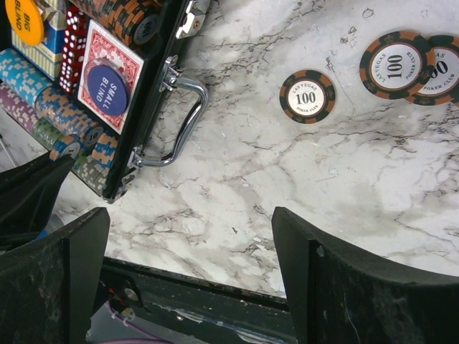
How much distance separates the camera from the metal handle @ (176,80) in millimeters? 246 mm
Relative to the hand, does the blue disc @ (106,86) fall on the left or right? left
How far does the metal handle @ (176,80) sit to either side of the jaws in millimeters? left 15 mm
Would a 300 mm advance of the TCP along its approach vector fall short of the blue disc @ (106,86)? no
